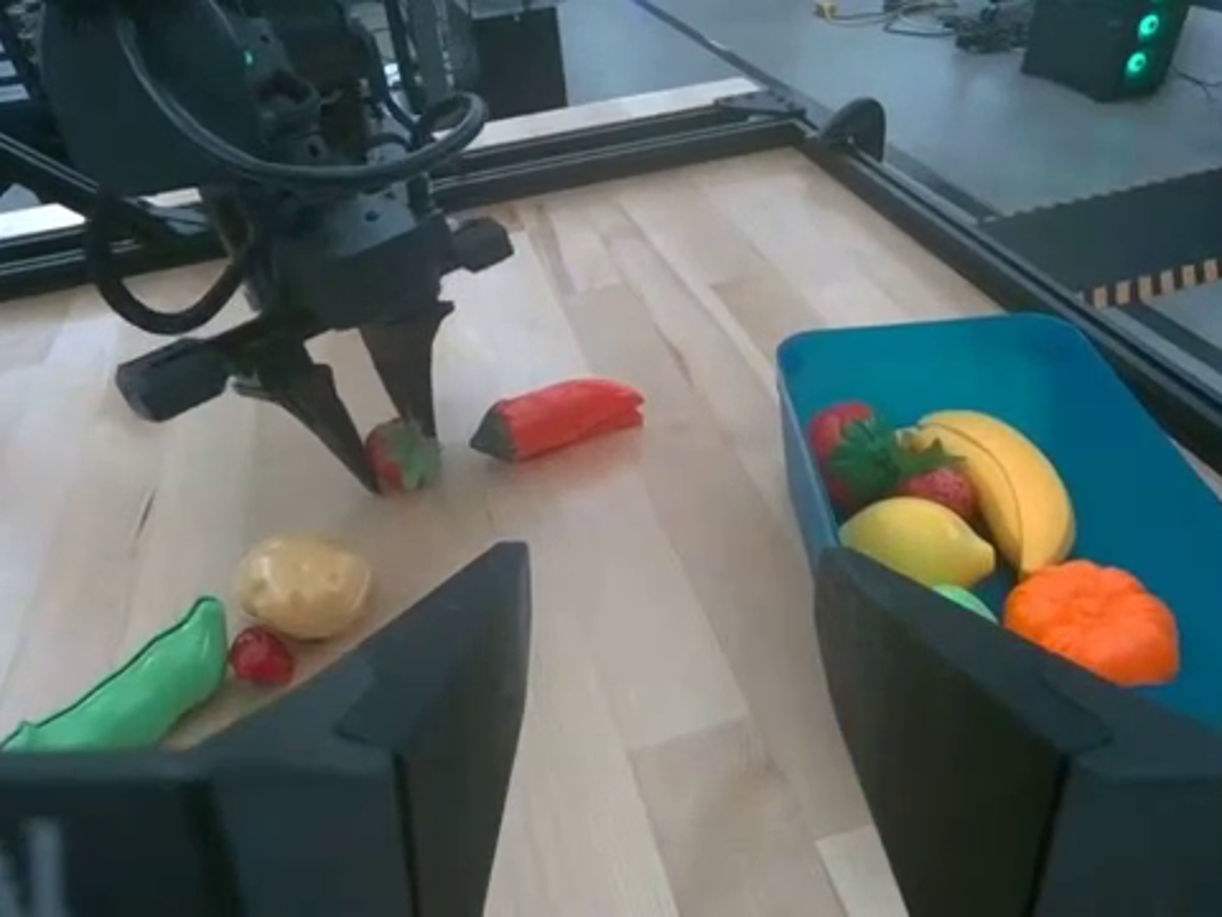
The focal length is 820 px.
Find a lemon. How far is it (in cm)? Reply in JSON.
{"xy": [920, 541], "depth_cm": 29.8}
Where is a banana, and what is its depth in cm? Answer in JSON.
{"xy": [991, 485], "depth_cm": 33.1}
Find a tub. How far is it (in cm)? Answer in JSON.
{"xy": [1218, 574], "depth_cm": 25.8}
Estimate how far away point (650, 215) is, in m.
0.621
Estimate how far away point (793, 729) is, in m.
0.290
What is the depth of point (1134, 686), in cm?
25.5
